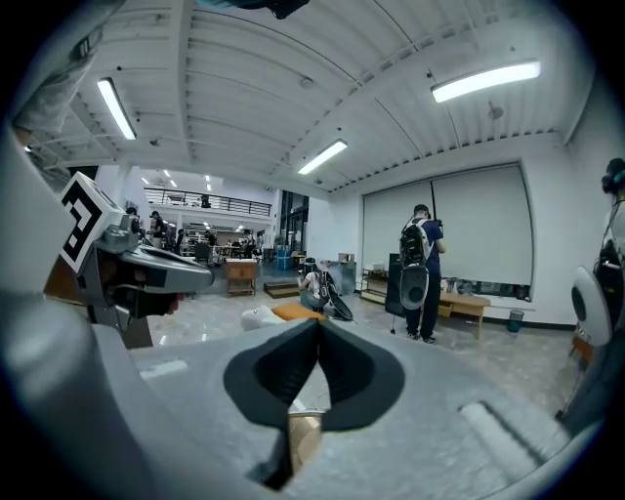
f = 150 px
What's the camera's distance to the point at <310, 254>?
About 5.212 metres
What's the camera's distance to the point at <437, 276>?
About 1.221 metres
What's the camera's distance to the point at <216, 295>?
About 2.599 metres
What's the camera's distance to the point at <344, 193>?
About 4.110 metres
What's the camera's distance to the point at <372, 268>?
About 3.026 metres
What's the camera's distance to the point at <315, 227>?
About 5.158 metres
